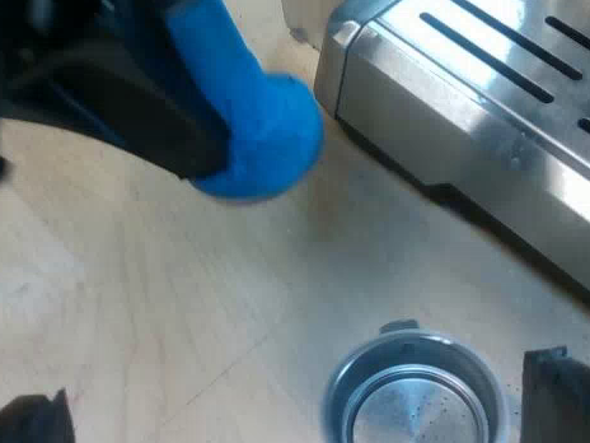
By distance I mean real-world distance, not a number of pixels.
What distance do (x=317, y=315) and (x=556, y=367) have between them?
21.6 cm

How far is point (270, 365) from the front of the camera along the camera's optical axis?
303 millimetres

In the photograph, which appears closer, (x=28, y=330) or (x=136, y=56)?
(x=136, y=56)

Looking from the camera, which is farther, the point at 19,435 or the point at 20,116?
the point at 20,116

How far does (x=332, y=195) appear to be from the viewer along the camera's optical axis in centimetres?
34.5

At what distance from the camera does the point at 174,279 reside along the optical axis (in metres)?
0.330

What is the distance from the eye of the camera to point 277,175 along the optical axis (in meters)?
0.251

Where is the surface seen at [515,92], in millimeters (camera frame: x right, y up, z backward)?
(81, 48, -293)

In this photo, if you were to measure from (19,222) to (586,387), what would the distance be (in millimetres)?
307

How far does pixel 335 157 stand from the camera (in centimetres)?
35.7

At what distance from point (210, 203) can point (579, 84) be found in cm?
15.9

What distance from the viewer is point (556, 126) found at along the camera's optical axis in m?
0.283

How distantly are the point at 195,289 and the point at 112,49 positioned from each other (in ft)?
0.512

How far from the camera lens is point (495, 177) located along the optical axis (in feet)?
0.949

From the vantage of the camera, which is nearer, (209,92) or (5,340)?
(209,92)

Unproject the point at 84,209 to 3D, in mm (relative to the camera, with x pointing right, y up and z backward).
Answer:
(-96, 6, -355)

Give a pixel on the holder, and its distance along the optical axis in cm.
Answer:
(413, 427), 26.8 cm

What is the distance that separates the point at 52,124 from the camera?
0.213 metres
